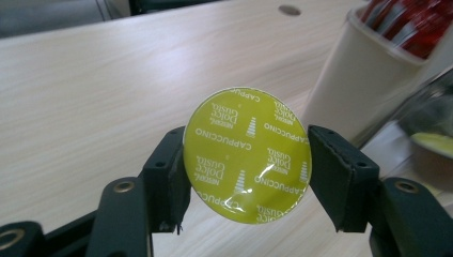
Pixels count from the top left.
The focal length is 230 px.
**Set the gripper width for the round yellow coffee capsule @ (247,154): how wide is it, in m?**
0.047 m

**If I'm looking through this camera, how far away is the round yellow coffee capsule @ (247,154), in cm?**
8.2 cm

